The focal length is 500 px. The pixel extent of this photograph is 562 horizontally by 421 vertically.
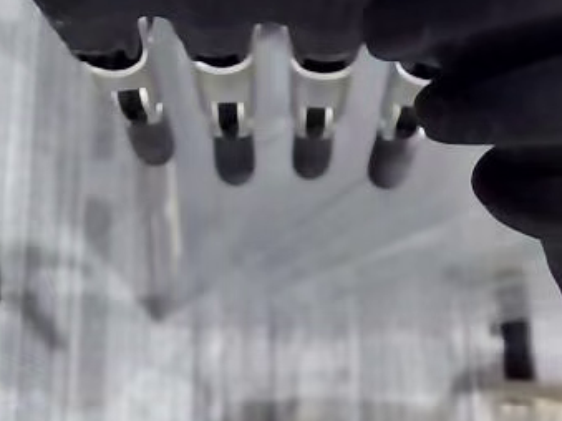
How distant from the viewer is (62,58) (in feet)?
1.989

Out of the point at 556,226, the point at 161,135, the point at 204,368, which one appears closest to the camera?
the point at 556,226

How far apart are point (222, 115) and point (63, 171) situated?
49.3 centimetres

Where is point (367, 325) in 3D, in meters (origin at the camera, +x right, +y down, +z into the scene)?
(0.115, 0.156, 0.663)

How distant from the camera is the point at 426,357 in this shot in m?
0.685

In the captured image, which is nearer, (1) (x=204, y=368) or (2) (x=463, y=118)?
(2) (x=463, y=118)

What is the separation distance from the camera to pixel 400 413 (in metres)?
0.642

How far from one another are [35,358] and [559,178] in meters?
0.554

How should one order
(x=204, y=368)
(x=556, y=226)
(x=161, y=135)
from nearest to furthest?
(x=556, y=226)
(x=161, y=135)
(x=204, y=368)

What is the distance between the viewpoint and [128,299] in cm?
55.4

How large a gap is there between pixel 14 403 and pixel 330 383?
364mm

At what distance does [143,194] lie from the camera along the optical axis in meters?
0.596

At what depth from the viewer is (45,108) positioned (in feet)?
1.913

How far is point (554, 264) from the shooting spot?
61 millimetres

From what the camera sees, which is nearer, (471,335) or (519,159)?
(519,159)

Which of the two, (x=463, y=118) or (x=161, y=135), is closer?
(x=463, y=118)

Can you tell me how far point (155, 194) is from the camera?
0.600m

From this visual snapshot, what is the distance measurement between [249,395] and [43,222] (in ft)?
0.998

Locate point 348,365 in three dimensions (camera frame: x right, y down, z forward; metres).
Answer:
(0.088, 0.204, 0.635)

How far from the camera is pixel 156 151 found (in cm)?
15.5

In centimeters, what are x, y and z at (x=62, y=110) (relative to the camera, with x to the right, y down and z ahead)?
(-25.1, -11.2, 58.9)

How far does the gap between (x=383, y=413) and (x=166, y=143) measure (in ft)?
1.925

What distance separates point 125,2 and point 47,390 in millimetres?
517
